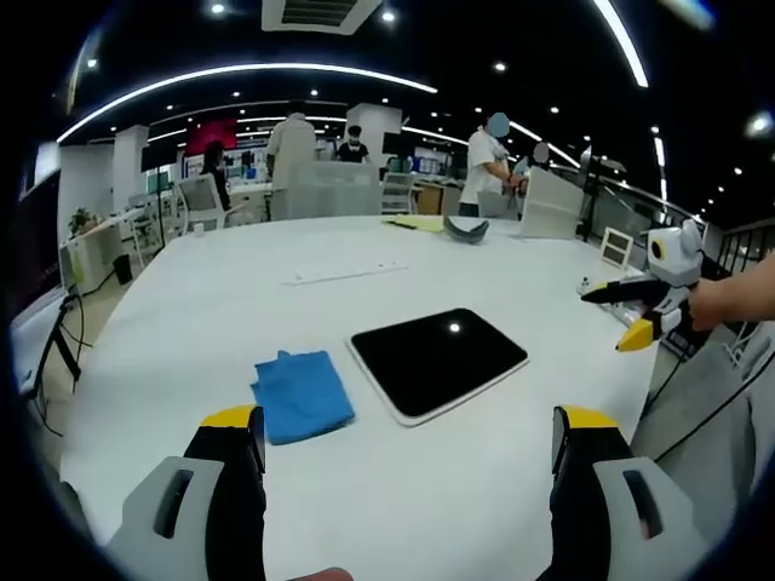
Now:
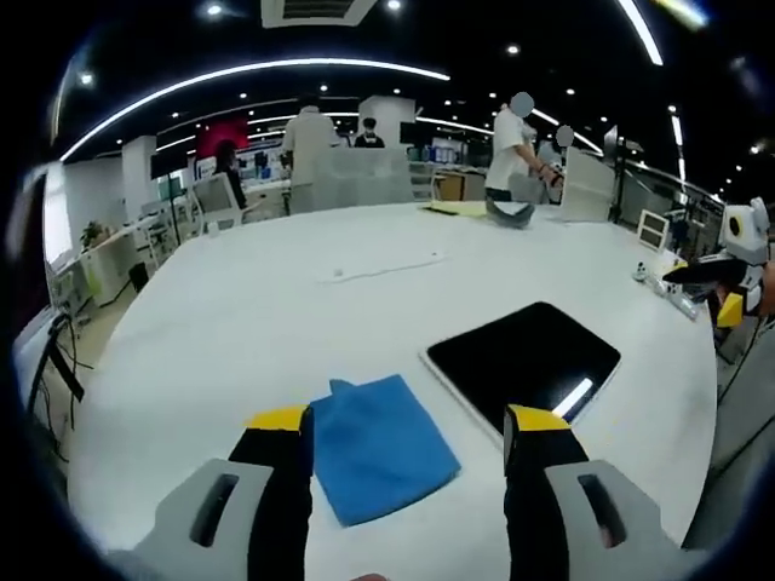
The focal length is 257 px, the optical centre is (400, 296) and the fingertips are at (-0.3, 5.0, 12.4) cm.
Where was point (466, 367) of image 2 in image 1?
[379, 351]
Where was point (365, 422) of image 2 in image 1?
[295, 379]
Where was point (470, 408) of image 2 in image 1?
[373, 379]
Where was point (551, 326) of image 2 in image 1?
[466, 327]
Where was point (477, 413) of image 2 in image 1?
[378, 383]
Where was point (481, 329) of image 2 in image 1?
[400, 326]
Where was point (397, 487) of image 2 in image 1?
[309, 422]
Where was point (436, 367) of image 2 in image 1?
[356, 350]
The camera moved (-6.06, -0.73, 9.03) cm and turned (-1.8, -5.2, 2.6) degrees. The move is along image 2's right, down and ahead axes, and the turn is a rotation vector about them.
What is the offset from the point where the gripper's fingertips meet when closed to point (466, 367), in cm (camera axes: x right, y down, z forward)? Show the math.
Same point in image 1: (379, 351)
Lens distortion: too large to triangulate
Depth ≈ 24.3 cm
Right of the camera ≈ 6.5 cm
Down from the camera ≈ 7.1 cm
Offset = (right, down, depth) - fingertips = (6.5, 7.1, 24.3) - (-0.3, 5.0, 12.4) = (6.8, 2.1, 11.9) cm
If I closed now, would that point be between the fingertips? no
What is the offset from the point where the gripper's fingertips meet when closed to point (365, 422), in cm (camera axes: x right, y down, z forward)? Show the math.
Same point in image 1: (295, 379)
Lens distortion: small
With the camera's turn undone = (295, 379) rotated by (1.8, 5.2, -2.6) degrees = (326, 372)
Disparity in y = 372 - 422 = -50 px
Pixels from centre = 372 - 296 = 76 px
Depth = (focal length · move down - pixels from centre · move ahead) / disparity = (257 · (-0.73) - 76 · 9.03) / (-50) = (-187.61 - 686.28) / (-50) = -873.89 / (-50) = 17.5 cm
Right of the camera ≈ -2.7 cm
Down from the camera ≈ 9.5 cm
Offset = (right, down, depth) - fingertips = (-2.7, 9.5, 17.5) - (-0.3, 5.0, 12.4) = (-2.4, 4.5, 5.1) cm
If I closed now, would that point be between the fingertips? no
